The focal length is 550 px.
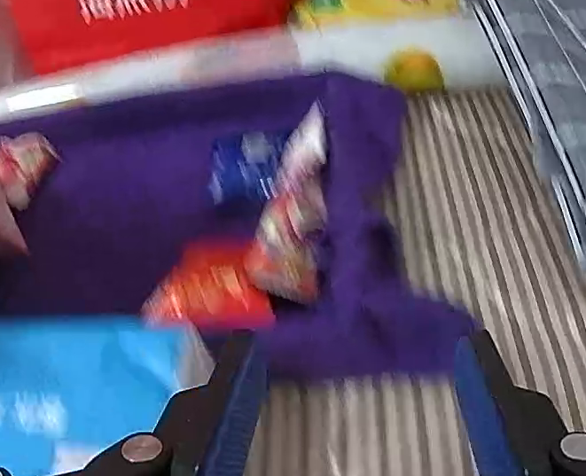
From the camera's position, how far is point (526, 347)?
22.2 centimetres

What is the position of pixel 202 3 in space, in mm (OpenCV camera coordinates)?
(-71, -173, 379)

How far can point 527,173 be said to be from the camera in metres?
0.30

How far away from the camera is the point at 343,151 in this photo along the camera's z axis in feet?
0.93

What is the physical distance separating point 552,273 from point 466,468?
0.365ft

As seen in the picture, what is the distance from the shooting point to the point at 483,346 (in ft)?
0.34

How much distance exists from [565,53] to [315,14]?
0.645 ft

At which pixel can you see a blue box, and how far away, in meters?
(13, 404), 0.169 meters

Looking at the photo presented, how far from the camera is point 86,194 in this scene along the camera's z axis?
1.129 ft

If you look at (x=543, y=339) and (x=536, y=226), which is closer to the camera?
(x=543, y=339)

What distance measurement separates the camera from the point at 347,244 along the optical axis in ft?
0.76

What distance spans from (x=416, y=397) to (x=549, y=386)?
0.186ft

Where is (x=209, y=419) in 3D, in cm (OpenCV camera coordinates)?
(-1.4, 3.1, 8.8)

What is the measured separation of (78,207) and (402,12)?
0.28 metres

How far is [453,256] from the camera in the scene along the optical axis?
0.876 feet

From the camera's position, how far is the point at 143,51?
1.349 ft

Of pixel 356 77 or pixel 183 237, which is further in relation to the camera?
pixel 356 77

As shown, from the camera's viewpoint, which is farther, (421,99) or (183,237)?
(421,99)
